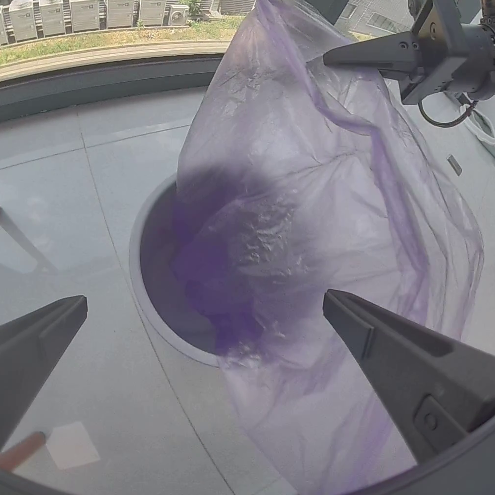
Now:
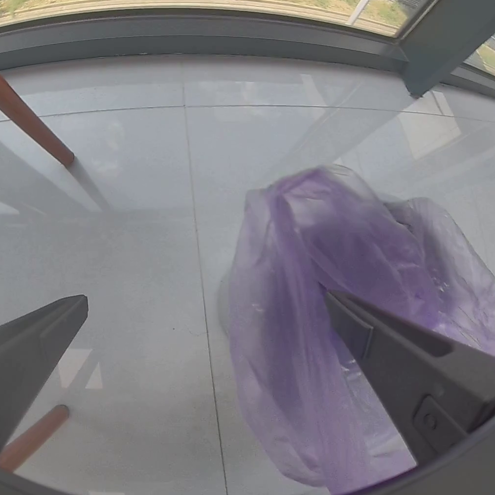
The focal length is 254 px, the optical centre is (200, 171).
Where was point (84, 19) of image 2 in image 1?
out of view
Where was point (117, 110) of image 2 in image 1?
[29, 162]
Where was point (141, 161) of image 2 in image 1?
[56, 199]
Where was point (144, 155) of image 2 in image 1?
[58, 194]
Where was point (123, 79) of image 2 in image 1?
[31, 135]
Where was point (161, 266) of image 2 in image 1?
[90, 281]
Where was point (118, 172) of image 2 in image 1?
[39, 212]
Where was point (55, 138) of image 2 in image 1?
out of view
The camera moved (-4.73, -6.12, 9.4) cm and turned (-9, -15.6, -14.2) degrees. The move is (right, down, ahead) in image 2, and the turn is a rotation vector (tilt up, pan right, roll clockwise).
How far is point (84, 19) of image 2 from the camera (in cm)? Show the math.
In image 1: out of view, so can't triangulate
Estimated depth ≈ 47.4 cm
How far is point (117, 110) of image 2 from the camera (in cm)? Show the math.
In image 1: (29, 162)
Lens distortion: too large to triangulate
Estimated depth ≈ 45.9 cm
